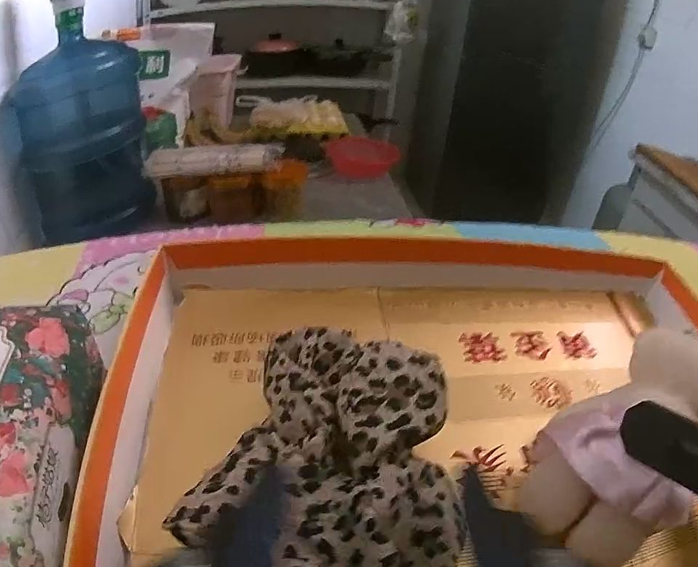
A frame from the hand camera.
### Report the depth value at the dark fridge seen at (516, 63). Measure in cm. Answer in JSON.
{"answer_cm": 154.1}

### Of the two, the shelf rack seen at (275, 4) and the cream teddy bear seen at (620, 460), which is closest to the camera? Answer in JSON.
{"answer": "cream teddy bear"}

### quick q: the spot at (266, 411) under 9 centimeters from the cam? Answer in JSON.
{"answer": false}

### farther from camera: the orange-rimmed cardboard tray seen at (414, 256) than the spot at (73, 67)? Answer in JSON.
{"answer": false}

